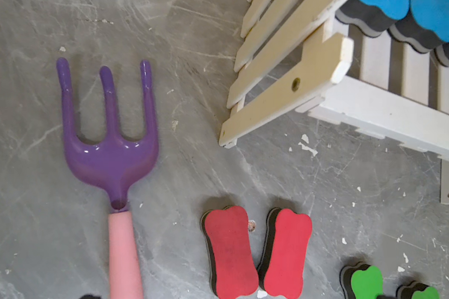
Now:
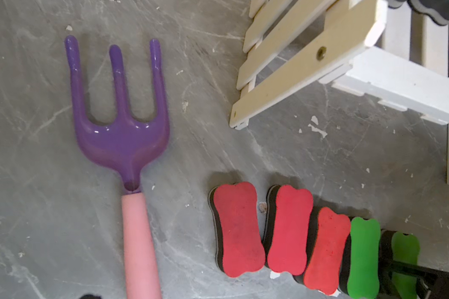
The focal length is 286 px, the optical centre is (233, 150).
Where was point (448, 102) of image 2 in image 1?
[425, 131]
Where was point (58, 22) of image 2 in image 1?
[52, 44]
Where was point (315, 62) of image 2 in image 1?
[291, 93]
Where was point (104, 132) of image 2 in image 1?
[93, 151]
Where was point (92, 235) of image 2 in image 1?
[79, 252]
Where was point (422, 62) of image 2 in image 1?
[400, 90]
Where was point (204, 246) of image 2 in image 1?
[190, 264]
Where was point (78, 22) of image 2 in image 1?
[71, 43]
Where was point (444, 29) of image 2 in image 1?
[424, 56]
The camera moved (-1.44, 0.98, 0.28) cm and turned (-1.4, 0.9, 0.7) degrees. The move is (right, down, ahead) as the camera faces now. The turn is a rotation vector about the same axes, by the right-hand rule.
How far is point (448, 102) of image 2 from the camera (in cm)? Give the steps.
Same point in image 1: (425, 131)
Lens distortion: small
With the camera's turn undone = (425, 131) rotated by (1.4, -0.9, -0.7) degrees = (419, 122)
Disparity in x = 419 - 448 = -29 px
Pixels from centre = 419 - 233 = 186 px
Depth = (focal length × move right - pixels from centre × move ahead) / disparity = (286 × (-1.44) - 186 × 0.28) / (-29) = (-411.84 - 52.08) / (-29) = -463.92 / (-29) = 16.0 cm
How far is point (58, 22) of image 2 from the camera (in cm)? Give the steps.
Same point in image 1: (52, 44)
Lens distortion: small, but non-square pixels can throw off triangulation
Estimated depth ≈ 23.1 cm
